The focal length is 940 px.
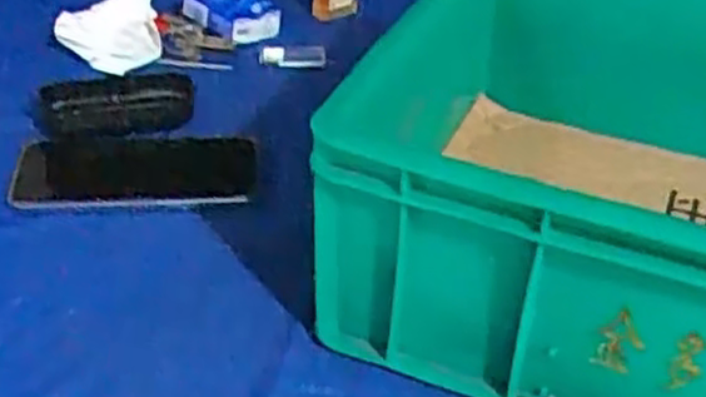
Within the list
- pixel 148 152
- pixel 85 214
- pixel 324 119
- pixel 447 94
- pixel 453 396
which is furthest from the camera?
pixel 447 94

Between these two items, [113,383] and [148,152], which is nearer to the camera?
[113,383]

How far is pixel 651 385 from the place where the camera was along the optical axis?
452mm

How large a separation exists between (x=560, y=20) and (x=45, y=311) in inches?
15.49

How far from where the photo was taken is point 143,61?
72.9cm

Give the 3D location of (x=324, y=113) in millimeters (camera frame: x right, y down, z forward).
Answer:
(-13, -41, 449)

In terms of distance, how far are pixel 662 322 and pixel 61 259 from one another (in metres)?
0.341

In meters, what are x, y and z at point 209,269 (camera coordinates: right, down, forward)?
(-0.085, 0.042, 0.558)

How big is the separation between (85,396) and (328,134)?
19.7cm

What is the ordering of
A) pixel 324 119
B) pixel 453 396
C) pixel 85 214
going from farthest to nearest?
1. pixel 85 214
2. pixel 453 396
3. pixel 324 119

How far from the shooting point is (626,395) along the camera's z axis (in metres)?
0.463

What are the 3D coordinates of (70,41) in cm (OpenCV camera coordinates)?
(-21.6, -12.0, 71.8)

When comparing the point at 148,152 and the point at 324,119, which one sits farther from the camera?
the point at 148,152

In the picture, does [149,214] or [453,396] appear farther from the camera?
[149,214]

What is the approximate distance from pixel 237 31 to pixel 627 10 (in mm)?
295

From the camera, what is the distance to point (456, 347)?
0.495 meters

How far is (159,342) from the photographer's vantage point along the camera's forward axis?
20.71 inches

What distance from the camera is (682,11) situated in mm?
620

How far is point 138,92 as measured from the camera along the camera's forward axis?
688mm

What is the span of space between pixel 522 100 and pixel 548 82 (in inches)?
1.16

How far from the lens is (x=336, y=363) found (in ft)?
1.691

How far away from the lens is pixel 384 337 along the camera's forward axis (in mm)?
513

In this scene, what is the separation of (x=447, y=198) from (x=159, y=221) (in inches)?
8.94
